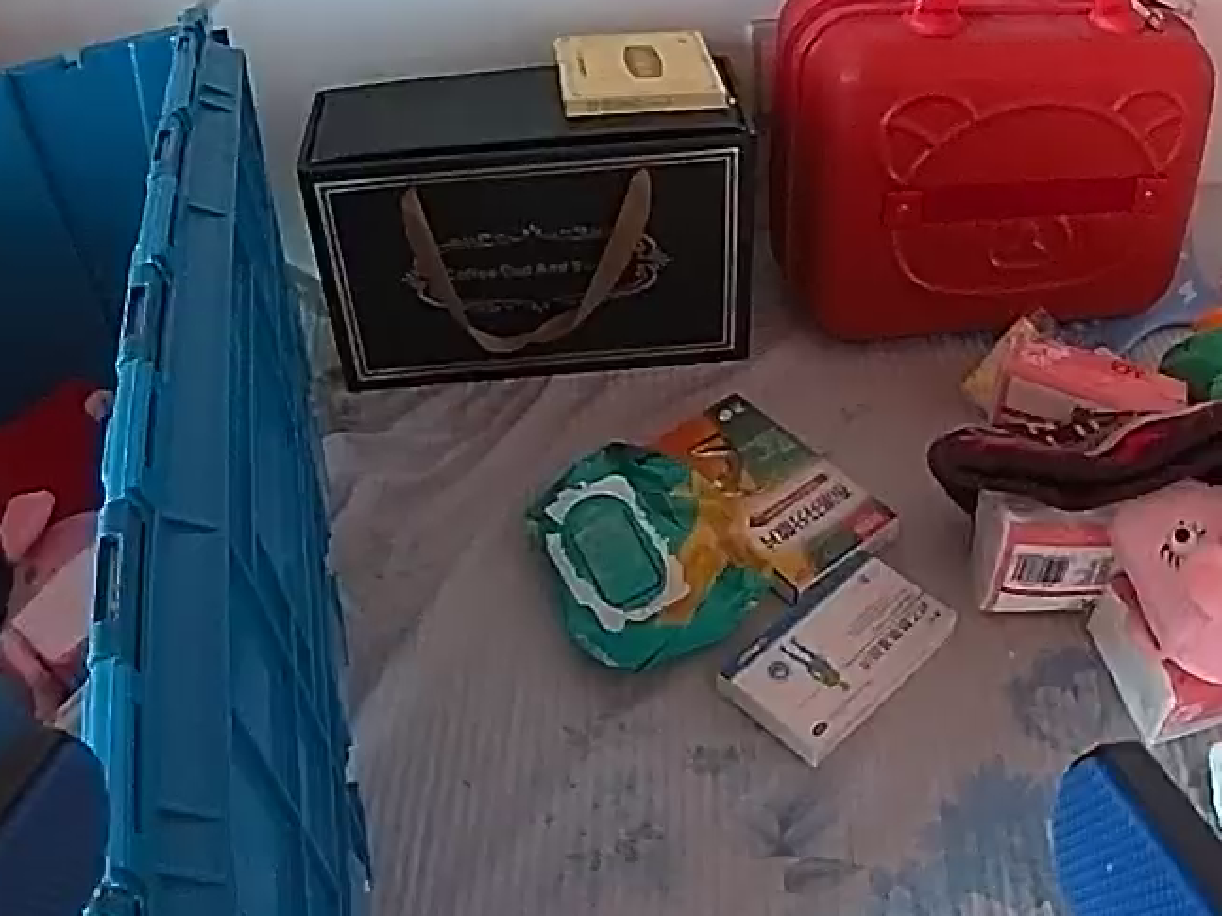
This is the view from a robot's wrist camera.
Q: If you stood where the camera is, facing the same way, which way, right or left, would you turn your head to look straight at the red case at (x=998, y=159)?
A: Right
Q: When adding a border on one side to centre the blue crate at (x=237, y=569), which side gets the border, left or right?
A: Left
